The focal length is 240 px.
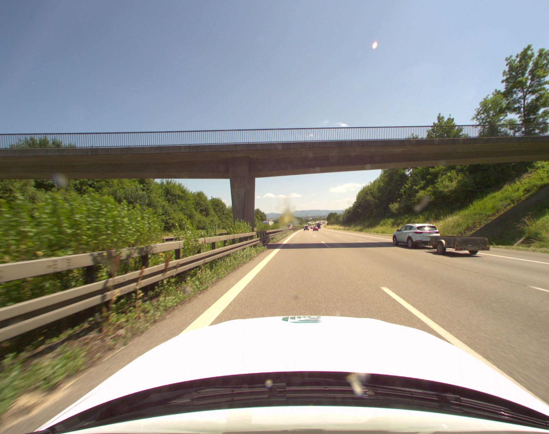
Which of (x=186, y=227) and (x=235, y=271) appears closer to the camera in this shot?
(x=186, y=227)

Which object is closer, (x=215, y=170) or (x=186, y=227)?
(x=186, y=227)

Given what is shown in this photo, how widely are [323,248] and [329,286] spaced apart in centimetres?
1045

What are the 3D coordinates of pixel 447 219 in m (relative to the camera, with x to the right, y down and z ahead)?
(22.03, 0.27, 28.71)

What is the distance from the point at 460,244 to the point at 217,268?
10.9 metres

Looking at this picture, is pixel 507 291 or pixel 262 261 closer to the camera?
pixel 507 291

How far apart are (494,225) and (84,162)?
33527 millimetres

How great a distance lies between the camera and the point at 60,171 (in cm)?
1850

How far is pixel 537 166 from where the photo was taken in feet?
83.8

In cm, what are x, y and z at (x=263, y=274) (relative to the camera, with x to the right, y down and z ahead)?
(-33, 184, 783)

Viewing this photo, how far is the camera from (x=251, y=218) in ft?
65.2

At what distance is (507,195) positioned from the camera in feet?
77.1

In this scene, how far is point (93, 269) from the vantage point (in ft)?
13.2

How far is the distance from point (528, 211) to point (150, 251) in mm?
28606

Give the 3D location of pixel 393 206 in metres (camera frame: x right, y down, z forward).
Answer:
(26.60, -2.20, 51.48)

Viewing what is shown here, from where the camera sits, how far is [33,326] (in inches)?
112

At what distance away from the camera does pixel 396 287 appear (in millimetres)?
5630

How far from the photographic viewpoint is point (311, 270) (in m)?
8.41

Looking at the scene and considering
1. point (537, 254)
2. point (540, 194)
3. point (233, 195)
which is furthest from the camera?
point (540, 194)

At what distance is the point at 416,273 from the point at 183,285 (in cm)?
679

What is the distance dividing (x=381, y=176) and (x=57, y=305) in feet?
252

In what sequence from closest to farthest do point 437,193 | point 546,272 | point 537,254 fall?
point 546,272, point 537,254, point 437,193

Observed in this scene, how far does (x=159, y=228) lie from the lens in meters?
5.04
